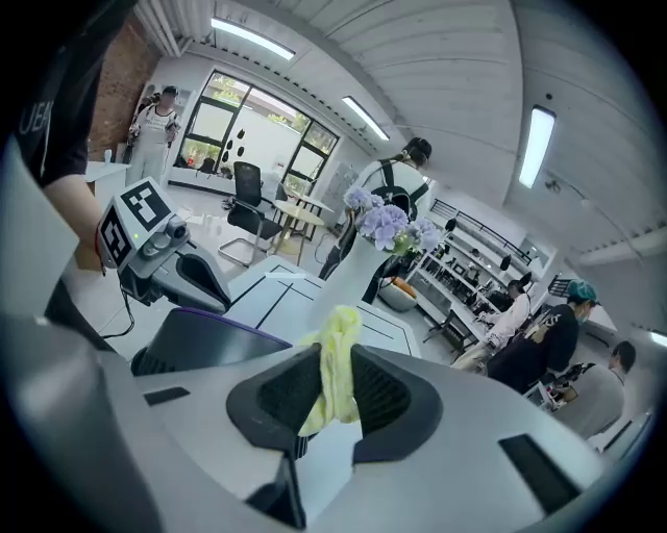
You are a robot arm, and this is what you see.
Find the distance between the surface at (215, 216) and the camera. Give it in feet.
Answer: Depth: 7.1 feet.
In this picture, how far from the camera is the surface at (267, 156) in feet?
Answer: Roughly 10.4 feet.
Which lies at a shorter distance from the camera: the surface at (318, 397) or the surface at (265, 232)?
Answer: Should be the surface at (318, 397).
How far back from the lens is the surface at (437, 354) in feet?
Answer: Maybe 6.2 feet.
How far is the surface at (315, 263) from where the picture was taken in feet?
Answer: That's 8.1 feet.
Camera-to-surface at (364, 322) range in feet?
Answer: Close to 1.6 feet.
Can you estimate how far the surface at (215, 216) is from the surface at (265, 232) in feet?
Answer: I'd say 5.2 feet.
